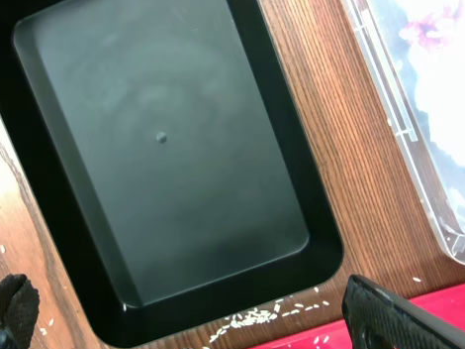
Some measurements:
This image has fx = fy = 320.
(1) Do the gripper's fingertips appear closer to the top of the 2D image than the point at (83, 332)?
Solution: yes
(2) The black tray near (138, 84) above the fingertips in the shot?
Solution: yes
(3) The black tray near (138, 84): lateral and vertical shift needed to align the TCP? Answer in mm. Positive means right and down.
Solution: -40, -27
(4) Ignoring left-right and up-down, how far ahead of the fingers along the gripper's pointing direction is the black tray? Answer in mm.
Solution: 186
